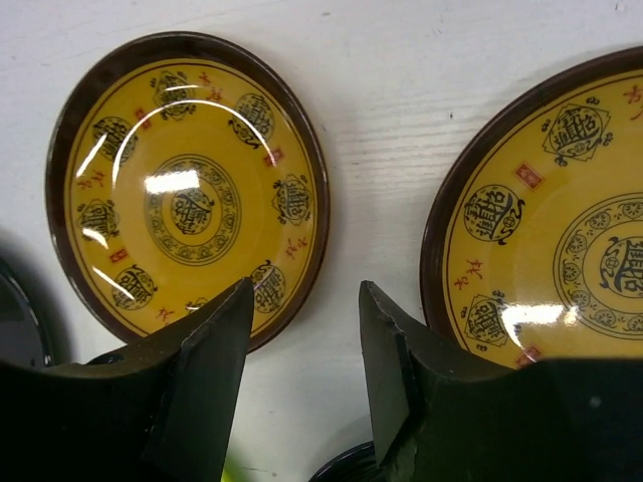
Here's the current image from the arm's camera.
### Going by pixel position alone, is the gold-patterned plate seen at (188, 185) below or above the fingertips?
above

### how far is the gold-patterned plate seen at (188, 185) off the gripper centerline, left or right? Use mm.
left 59 millimeters

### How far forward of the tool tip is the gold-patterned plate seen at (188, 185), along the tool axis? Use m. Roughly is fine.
~0.06 meters

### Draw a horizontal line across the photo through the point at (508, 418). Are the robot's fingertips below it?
no

